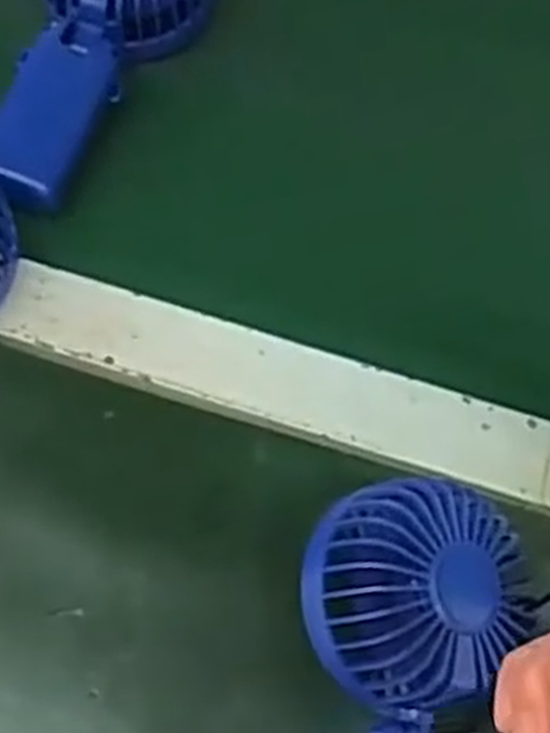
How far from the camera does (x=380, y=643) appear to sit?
1.228ft

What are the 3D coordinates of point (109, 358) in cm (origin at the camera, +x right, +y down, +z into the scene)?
(-7.3, -0.4, 46.2)

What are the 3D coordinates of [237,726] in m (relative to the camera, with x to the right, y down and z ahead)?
(-0.015, 0.143, 0.408)

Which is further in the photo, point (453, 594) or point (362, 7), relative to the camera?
point (362, 7)

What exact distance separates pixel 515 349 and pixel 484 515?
299 millimetres

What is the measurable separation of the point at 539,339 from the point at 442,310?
62 mm

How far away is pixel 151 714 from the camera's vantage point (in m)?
0.405

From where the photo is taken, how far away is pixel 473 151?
0.678m

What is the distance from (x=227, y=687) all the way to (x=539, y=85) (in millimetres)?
424

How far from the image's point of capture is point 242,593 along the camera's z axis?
426 mm

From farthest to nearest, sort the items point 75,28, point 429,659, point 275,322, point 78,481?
point 275,322, point 75,28, point 78,481, point 429,659

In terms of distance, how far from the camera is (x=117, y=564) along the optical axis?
1.399 ft

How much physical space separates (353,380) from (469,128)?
0.269m

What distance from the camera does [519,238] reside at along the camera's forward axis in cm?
68.0

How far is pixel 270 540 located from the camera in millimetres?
436

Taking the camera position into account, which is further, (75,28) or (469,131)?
(469,131)

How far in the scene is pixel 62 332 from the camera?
46.3 cm

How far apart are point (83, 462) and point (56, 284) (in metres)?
0.083

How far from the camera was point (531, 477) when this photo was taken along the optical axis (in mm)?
462

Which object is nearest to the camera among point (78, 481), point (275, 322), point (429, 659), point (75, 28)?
point (429, 659)

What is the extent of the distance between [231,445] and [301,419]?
33 millimetres

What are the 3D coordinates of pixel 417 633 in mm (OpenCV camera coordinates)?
(51, 95, 374)

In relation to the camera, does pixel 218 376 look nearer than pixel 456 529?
No
